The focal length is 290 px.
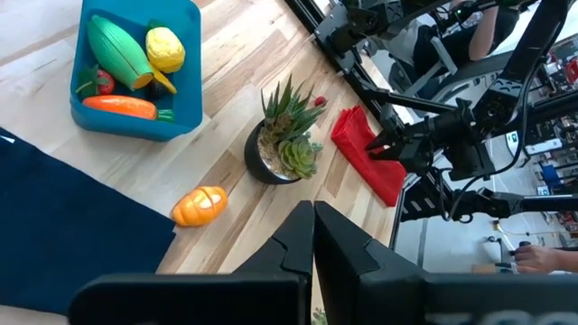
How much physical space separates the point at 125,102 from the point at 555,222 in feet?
19.09

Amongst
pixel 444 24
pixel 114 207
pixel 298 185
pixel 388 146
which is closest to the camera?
pixel 114 207

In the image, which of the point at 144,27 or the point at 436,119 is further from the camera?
the point at 436,119

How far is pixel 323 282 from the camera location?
0.287 feet

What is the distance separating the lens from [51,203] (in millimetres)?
272

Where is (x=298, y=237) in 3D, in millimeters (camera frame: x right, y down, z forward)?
(2, 19, 74)

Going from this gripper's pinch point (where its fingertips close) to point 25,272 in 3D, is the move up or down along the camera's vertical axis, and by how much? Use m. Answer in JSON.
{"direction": "down", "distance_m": 0.072}

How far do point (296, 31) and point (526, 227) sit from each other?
509.9cm

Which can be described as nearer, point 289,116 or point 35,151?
point 35,151

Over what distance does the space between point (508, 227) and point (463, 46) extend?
335.2 cm

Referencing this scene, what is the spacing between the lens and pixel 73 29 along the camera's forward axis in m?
0.34

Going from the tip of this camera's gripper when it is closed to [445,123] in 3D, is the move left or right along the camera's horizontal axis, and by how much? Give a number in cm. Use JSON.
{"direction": "right", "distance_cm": 28.3}

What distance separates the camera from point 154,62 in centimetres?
36.2

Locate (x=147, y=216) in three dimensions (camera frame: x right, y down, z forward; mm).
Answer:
(-159, 57, 324)

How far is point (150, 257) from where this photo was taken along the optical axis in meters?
0.31

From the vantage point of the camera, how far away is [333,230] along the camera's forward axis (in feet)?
0.26

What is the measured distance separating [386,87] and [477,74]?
1.33m

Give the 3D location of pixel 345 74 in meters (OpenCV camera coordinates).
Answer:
(0.130, -0.217, 0.699)

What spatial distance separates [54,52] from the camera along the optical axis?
0.32 metres

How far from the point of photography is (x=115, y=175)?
32.3 cm

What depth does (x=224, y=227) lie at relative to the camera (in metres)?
0.39

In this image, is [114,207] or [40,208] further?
[114,207]

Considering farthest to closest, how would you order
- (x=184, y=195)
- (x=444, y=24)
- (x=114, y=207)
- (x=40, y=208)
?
(x=444, y=24) > (x=184, y=195) > (x=114, y=207) > (x=40, y=208)

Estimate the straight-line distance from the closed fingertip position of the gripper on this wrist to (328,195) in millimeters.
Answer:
450

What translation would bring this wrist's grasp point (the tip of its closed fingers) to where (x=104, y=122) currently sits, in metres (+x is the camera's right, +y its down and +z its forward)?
(-0.198, -0.062, 0.183)

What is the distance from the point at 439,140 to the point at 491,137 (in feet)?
0.29

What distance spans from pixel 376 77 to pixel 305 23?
10.74 inches
